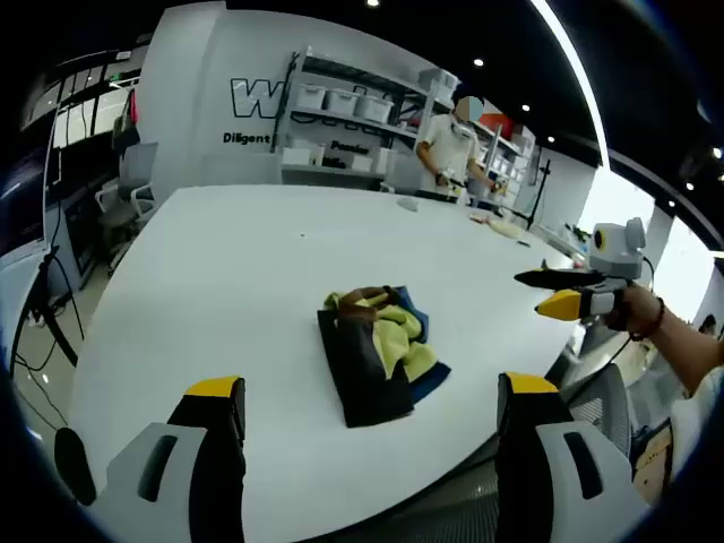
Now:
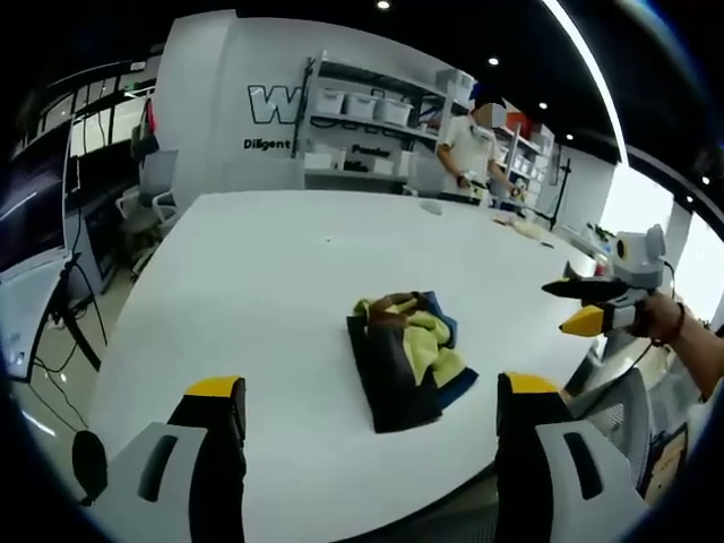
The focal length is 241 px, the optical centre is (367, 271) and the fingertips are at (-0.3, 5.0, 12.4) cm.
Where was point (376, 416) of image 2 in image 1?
[346, 411]
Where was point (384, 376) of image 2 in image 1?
[354, 370]
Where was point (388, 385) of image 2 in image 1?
[358, 379]
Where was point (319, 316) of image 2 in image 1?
[291, 310]
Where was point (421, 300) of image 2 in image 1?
[392, 294]
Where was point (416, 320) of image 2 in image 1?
[387, 314]
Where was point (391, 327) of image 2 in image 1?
[361, 321]
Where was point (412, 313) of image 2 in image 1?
[382, 307]
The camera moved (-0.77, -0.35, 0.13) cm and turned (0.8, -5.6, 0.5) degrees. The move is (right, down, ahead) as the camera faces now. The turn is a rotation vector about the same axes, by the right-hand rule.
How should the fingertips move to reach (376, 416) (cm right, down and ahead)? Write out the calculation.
In image 1: (346, 411)
Lens distortion: too large to triangulate
Depth by eye ≈ 23.7 cm
Right of the camera ≈ 1.0 cm
Down from the camera ≈ 16.5 cm
Offset = (right, down, depth) - fingertips = (1.0, 16.5, 23.7) - (-0.3, 5.0, 12.4) = (1.3, 11.5, 11.3) cm
Between the fingers? no
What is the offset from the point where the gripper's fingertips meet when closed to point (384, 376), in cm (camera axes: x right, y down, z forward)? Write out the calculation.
In image 1: (354, 370)
Lens distortion: small
With the camera's turn undone = (354, 370) rotated by (-0.8, 5.6, -0.5) degrees = (378, 374)
Parallax in x = 378 - 384 = -6 px, too small to triangulate
Depth by eye ≈ 25.3 cm
Right of the camera ≈ 1.9 cm
Down from the camera ≈ 11.9 cm
Offset = (right, down, depth) - fingertips = (1.9, 11.9, 25.3) - (-0.3, 5.0, 12.4) = (2.2, 6.9, 12.9) cm
Between the fingers? no
